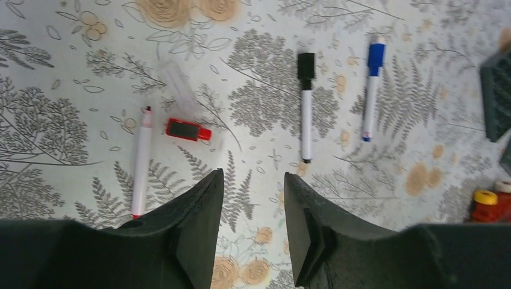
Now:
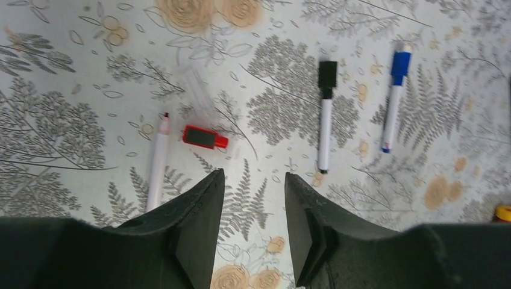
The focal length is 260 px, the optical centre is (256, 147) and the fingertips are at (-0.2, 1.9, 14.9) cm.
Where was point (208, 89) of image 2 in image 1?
[189, 82]
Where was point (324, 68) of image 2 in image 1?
[302, 60]
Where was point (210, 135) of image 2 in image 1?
[193, 128]
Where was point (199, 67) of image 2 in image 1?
[180, 61]
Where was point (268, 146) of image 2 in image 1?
[251, 138]
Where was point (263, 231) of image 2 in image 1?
[250, 222]
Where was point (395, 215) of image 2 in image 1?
[378, 202]
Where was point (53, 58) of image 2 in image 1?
[30, 53]
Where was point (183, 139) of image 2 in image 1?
[166, 132]
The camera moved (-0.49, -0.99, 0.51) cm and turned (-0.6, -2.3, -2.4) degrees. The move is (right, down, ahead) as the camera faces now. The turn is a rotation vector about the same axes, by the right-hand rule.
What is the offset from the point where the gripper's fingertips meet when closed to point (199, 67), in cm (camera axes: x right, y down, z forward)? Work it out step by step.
Same point in image 1: (180, 61)
Lens distortion: small
Corrected for the turn = (180, 61) rotated by (0.6, 2.3, 2.4) degrees = (195, 56)
Parallax in y = 56 - 67 = -11 px
Pixels from centre = 56 - 147 = -91 px
Depth = (focal length * move down - pixels from centre * move ahead) / parallax = (260 * (-0.99) - (-91) * 0.51) / (-11) = (-257.4 - (-46.41)) / (-11) = -210.99 / (-11) = 19.2 cm
Right of the camera = (x - centre x) * depth / focal length = (199 - 256) * 19.2 / 260 = -4.2 cm
Down from the camera = (y - centre y) * depth / focal length = (67 - 147) * 19.2 / 260 = -5.9 cm
From the fingertips = (right, down, depth) - fingertips = (-4.2, -5.9, 19.2) - (-0.2, 1.9, 14.9) = (-4.0, -7.8, 4.3) cm
Between the fingers? no
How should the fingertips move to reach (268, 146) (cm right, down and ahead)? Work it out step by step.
Same point in image 1: (251, 138)
Lens distortion: small
Corrected for the turn = (251, 138) rotated by (0.6, 2.3, 2.4) degrees = (262, 135)
Parallax in y = 135 - 146 = -11 px
Pixels from centre = 135 - 147 = -12 px
Depth = (focal length * move down - pixels from centre * move ahead) / parallax = (260 * (-0.99) - (-12) * 0.51) / (-11) = (-257.4 - (-6.12)) / (-11) = -251.28 / (-11) = 22.8 cm
Right of the camera = (x - centre x) * depth / focal length = (268 - 256) * 22.8 / 260 = 1.1 cm
Down from the camera = (y - centre y) * depth / focal length = (146 - 147) * 22.8 / 260 = -0.1 cm
From the fingertips = (right, down, depth) - fingertips = (1.1, -0.1, 22.8) - (-0.2, 1.9, 14.9) = (1.3, -2.0, 7.9) cm
Between the fingers? no
